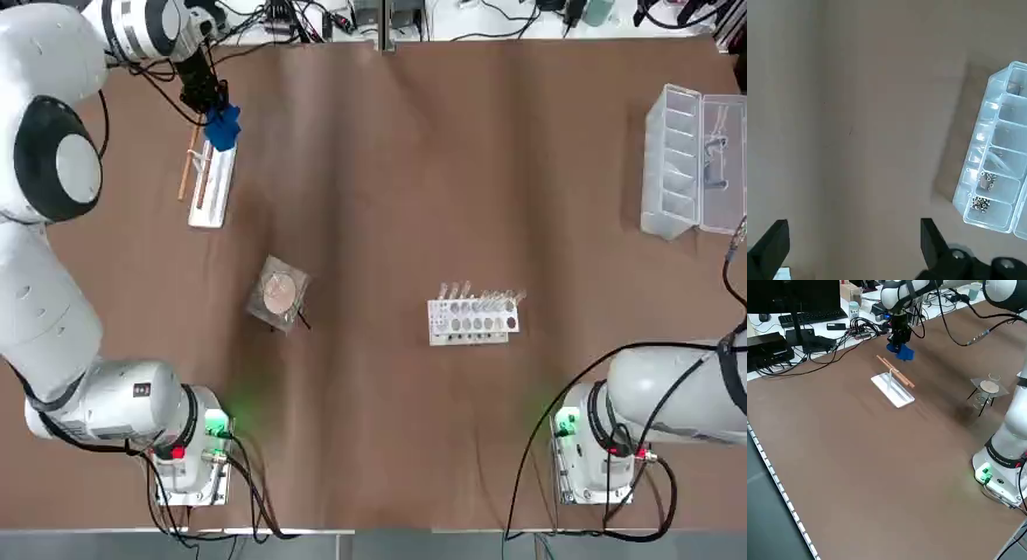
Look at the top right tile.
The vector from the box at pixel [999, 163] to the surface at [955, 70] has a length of 24 cm.
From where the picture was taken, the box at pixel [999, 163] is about 52 cm away.
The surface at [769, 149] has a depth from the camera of 56 cm.
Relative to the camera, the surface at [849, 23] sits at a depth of 55 cm.
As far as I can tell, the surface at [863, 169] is 58 cm from the camera.
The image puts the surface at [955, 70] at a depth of 57 cm.
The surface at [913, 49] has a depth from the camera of 56 cm.
